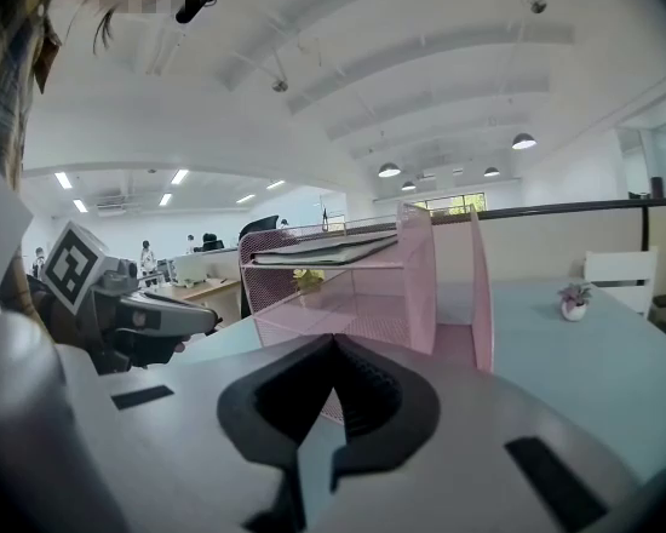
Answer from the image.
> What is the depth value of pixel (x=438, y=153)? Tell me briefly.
I'd say 12.9ft.
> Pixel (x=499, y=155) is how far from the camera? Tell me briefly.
It's roughly 10.6ft from the lens.
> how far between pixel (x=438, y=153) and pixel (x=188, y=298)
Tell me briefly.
19.0ft or so.
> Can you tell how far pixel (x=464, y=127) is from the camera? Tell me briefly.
Estimated at 9.5ft.
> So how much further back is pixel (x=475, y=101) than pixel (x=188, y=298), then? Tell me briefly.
Looks like 3.6ft.
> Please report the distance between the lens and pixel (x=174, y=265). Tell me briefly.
That's 4.0ft.
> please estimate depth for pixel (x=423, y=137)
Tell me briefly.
About 11.2ft from the camera.
